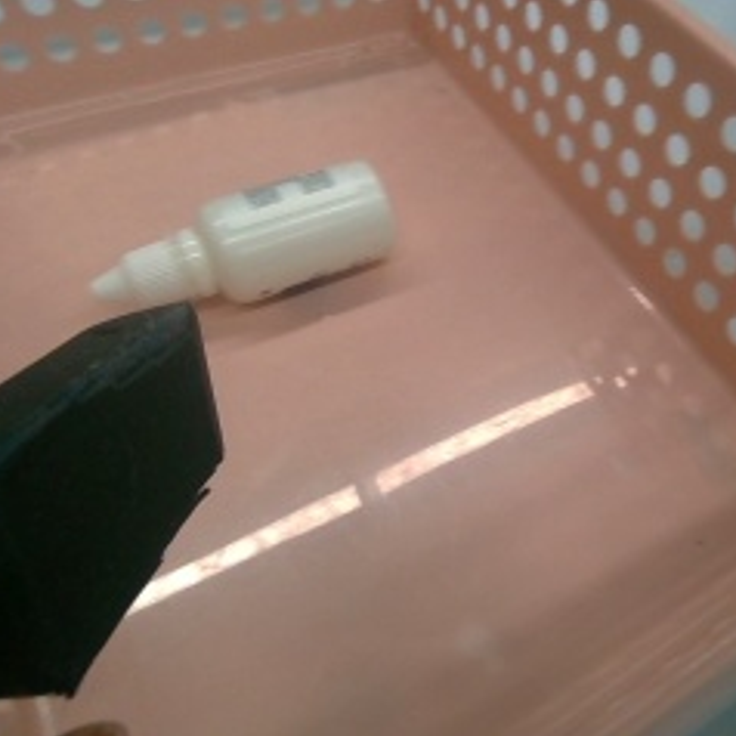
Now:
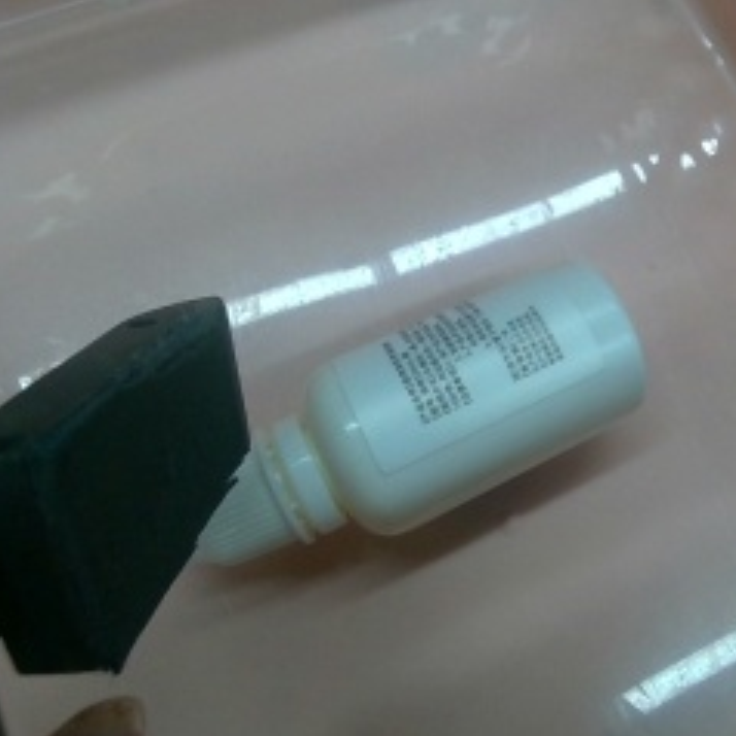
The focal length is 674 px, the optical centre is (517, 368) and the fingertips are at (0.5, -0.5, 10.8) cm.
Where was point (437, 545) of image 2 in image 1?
[277, 329]
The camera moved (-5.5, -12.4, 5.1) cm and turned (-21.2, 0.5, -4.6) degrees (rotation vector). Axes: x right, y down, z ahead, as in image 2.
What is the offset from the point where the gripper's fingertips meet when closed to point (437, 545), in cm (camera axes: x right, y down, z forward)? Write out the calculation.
Match in image 1: (277, 329)
Lens distortion: small
Corrected for the turn = (277, 329) rotated by (21.2, -0.5, 4.6) degrees = (260, 38)
Disparity in y = 38 - 545 = -507 px
Pixels from centre = 38 - 368 = -330 px
Depth = (focal length × move down - pixels from centre × move ahead) / disparity = (674 × (-12.4) - (-330) × 5.1) / (-507) = (-8357.6 - (-1683)) / (-507) = -6674.6 / (-507) = 13.2 cm
Right of the camera = (x - centre x) × depth / focal length = (437 - 517) × 13.2 / 674 = -1.6 cm
Down from the camera = (y - centre y) × depth / focal length = (545 - 368) × 13.2 / 674 = 3.5 cm
Offset = (right, down, depth) - fingertips = (-1.6, 3.5, 13.2) - (0.5, -0.5, 10.8) = (-2.1, 4.0, 2.4) cm
Between the fingers? no
